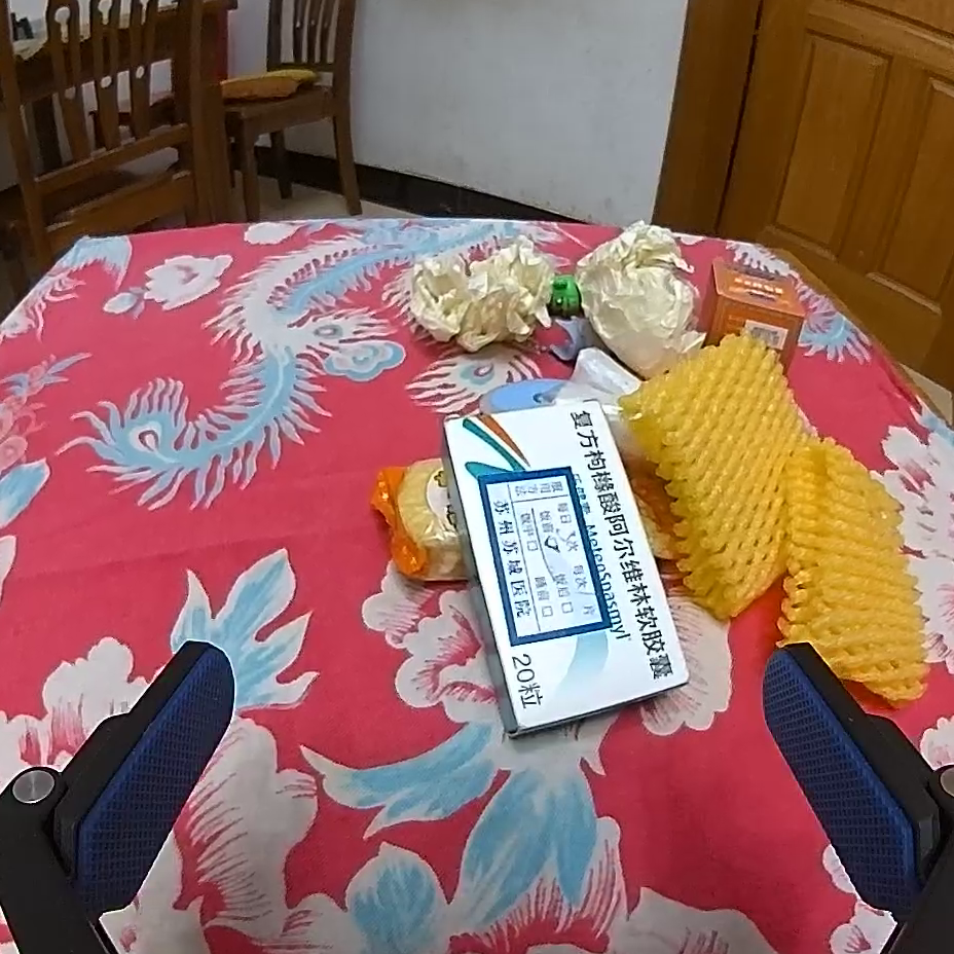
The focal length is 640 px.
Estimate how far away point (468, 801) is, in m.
0.149
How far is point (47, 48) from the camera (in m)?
0.632
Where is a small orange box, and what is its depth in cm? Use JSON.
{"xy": [761, 306], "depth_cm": 27.5}
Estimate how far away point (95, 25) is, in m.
0.654
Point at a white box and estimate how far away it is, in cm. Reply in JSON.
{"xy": [578, 631], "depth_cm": 16.1}
